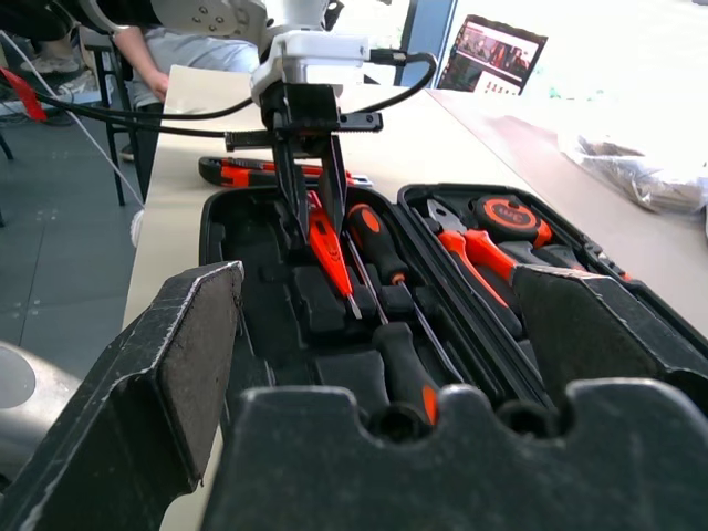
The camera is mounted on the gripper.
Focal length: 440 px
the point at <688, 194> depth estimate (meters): 0.48
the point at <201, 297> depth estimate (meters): 0.07
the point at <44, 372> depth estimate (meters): 0.37
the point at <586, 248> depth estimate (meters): 0.34
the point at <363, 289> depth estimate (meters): 0.26
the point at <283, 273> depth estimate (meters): 0.28
